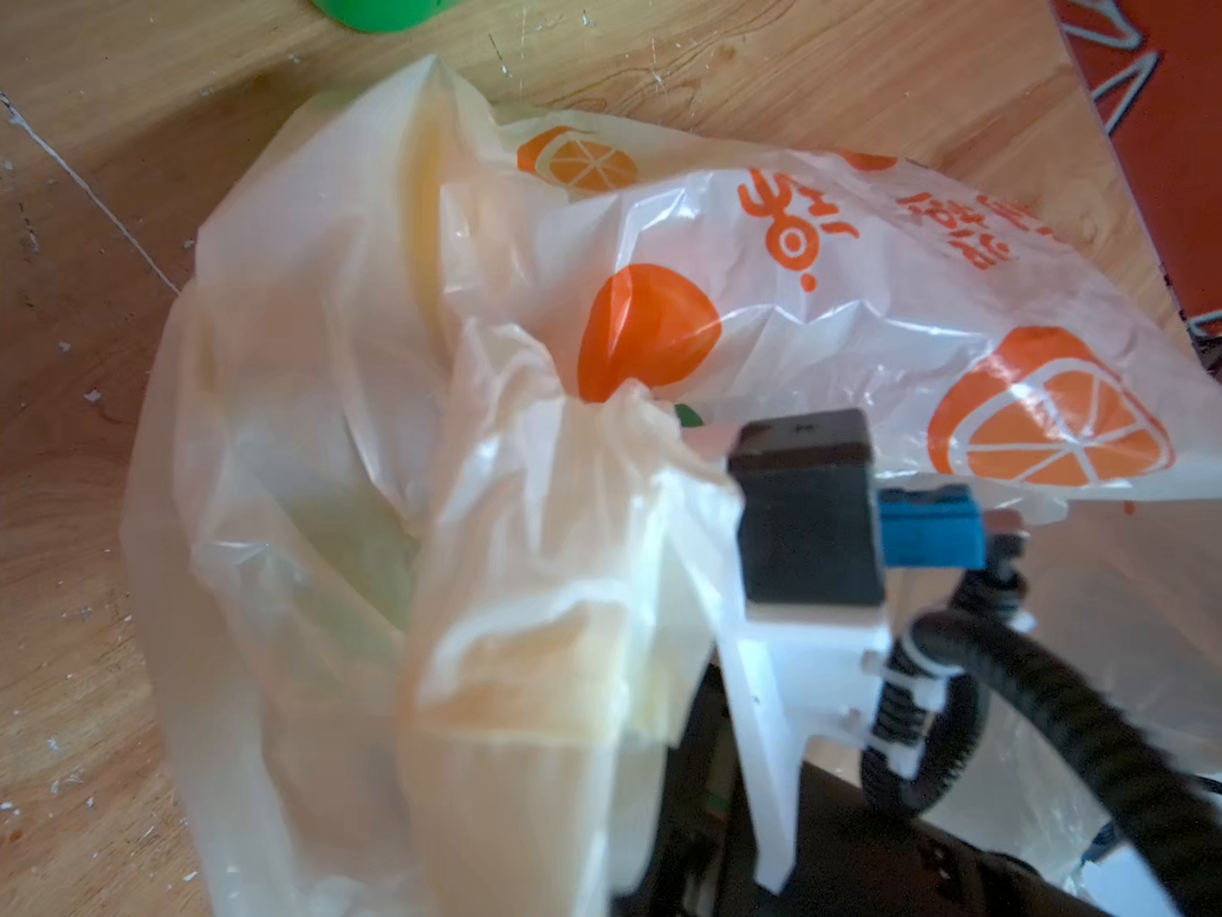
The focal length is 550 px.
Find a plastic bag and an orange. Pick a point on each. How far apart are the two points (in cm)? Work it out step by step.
Plastic bag: at (777, 282), depth: about 13.3 cm
Orange: at (1042, 418), depth: about 13.6 cm
Difference in the image plane: about 7.4 cm
Depth difference = 13.6 - 13.3 = 0.3 cm
Total distance = sqrt(difference in the image plane^2 + depth difference^2) = sqrt(7.4^2 + 0.3^2) = 7.4 cm
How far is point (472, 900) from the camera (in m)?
0.062
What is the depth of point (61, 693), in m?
0.191
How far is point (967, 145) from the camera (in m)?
0.340
